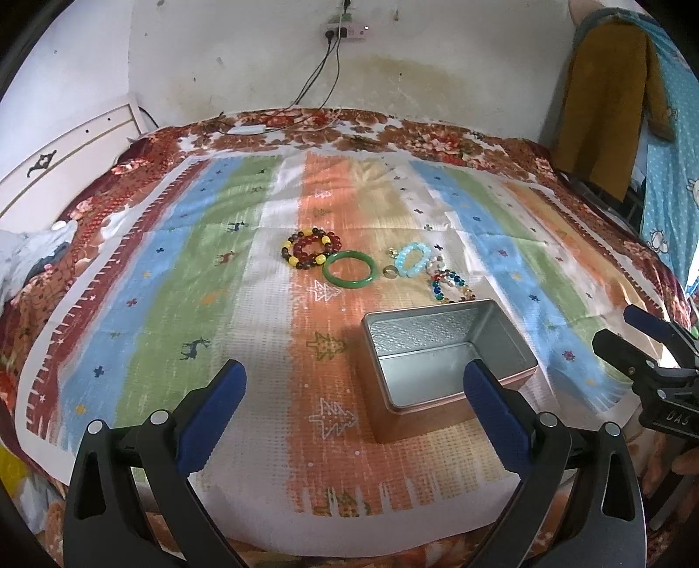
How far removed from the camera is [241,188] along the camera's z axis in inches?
20.64

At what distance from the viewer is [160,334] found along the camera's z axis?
0.246 metres

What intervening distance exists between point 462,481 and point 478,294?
25.6cm

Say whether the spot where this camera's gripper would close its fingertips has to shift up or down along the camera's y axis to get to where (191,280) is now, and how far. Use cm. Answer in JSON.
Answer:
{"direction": "up", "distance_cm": 4.6}

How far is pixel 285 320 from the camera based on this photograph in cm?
28.8

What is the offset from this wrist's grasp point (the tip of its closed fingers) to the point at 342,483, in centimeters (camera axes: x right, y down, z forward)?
(-0.9, 11.7, 3.9)

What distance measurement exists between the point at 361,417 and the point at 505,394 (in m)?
0.168

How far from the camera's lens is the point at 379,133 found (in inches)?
34.67

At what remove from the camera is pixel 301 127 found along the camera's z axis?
85.5 centimetres

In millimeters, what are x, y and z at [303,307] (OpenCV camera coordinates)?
(-59, 22, 307)

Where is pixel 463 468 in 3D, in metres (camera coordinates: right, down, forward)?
(0.095, 0.157, 0.181)

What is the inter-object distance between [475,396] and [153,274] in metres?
0.415

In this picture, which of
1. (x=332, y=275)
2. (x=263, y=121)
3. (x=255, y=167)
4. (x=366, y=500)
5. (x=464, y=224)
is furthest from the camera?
(x=263, y=121)

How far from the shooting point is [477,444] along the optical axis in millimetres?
199

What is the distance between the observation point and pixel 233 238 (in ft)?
1.283

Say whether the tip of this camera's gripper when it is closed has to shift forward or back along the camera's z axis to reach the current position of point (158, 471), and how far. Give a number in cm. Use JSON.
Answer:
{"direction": "back", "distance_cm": 9.0}

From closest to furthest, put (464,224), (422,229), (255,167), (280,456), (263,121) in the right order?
1. (280,456)
2. (422,229)
3. (464,224)
4. (255,167)
5. (263,121)

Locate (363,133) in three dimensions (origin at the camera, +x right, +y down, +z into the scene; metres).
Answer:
(0.033, -0.563, 0.865)

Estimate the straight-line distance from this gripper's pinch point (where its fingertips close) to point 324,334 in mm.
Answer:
157

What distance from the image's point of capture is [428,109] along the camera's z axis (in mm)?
965

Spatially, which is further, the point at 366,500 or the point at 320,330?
the point at 320,330

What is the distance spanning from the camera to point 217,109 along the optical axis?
33.44 inches

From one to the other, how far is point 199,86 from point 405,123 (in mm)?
898

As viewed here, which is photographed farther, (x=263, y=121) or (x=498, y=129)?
(x=498, y=129)

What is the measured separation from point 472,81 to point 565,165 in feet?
1.920

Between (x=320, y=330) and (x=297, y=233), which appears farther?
(x=297, y=233)

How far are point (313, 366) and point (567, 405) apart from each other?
0.978 feet
